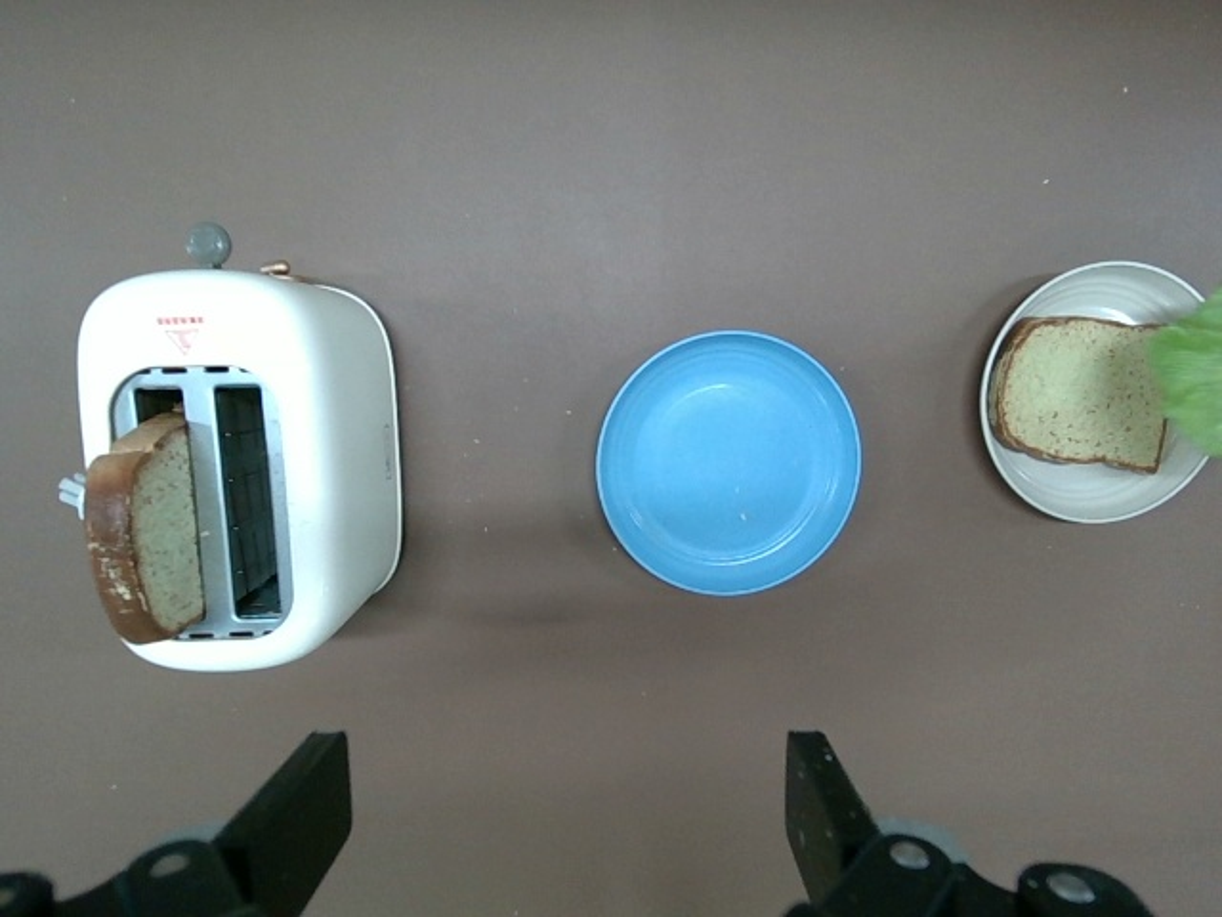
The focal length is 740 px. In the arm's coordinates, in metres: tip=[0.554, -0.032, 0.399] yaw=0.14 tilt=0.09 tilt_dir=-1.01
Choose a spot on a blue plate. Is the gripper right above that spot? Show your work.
Blue plate: at (728, 463)
Going straight down, the gripper lands at: (584, 457)
Gap right in the picture ≈ 0.110 m
Gap up in the picture ≈ -0.006 m
Picture right, in the arm's axes = (cos(yaw), sin(yaw)) = (cos(0.14), sin(0.14)) = (0.990, 0.140)
Picture up, in the arm's axes = (-sin(yaw), cos(yaw)) = (-0.140, 0.990)
Move = gap right × picture right + gap up × picture up = 0.110 × (0.990, 0.140) + (-0.006) × (-0.140, 0.990) = (0.110, 0.009) m
Goal = tip + move = (0.554, -0.032) + (0.110, 0.009) = (0.664, -0.023) m
Distance to move = √(0.110² + 0.009²) = 0.110 m
Lined up (within 0.02 m)? 0.110 ≥ 0.02, so no
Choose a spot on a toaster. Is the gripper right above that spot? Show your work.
Toaster: at (273, 362)
Going straight down, the gripper lands at: (584, 457)
Gap right in the picture ≈ -0.161 m
Gap up in the picture ≈ 0.081 m
Picture right, in the arm's axes = (cos(yaw), sin(yaw)) = (cos(0.14), sin(0.14)) = (0.990, 0.140)
Picture up, in the arm's axes = (-sin(yaw), cos(yaw)) = (-0.140, 0.990)
Move = gap right × picture right + gap up × picture up = -0.161 × (0.990, 0.140) + 0.081 × (-0.140, 0.990) = (-0.171, 0.058) m
Goal = tip + move = (0.554, -0.032) + (-0.171, 0.058) = (0.383, 0.026) m
Distance to move = √((-0.171)² + 0.058²) = 0.181 m
Lined up (within 0.02 m)? 0.181 ≥ 0.02, so no
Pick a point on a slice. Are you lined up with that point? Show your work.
Slice: at (142, 526)
Going straight down, the gripper lands at: (584, 457)
Gap right in the picture ≈ -0.208 m
Gap up in the picture ≈ 0.007 m (as if seen from straight overhead; perspective puts the point's pixel below the landing spot)
Picture right, in the arm's axes = (cos(yaw), sin(yaw)) = (cos(0.14), sin(0.14)) = (0.990, 0.140)
Picture up, in the arm's axes = (-sin(yaw), cos(yaw)) = (-0.140, 0.990)
Move = gap right × picture right + gap up × picture up = -0.208 × (0.990, 0.140) + 0.007 × (-0.140, 0.990) = (-0.207, -0.022) m
Goal = tip + move = (0.554, -0.032) + (-0.207, -0.022) = (0.347, -0.054) m
Distance to move = √((-0.207)² + (-0.022)²) = 0.208 m
Lined up (within 0.02 m)? 0.208 ≥ 0.02, so no
